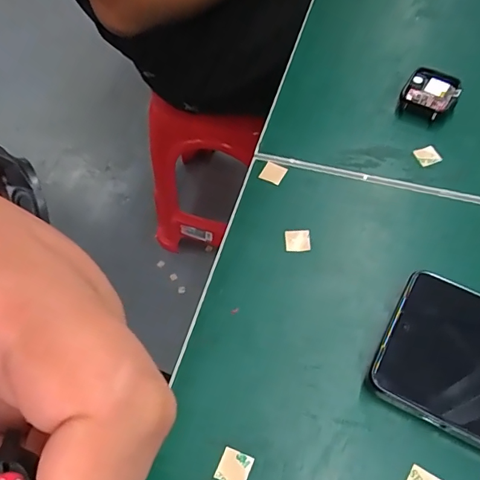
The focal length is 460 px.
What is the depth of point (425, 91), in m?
0.33
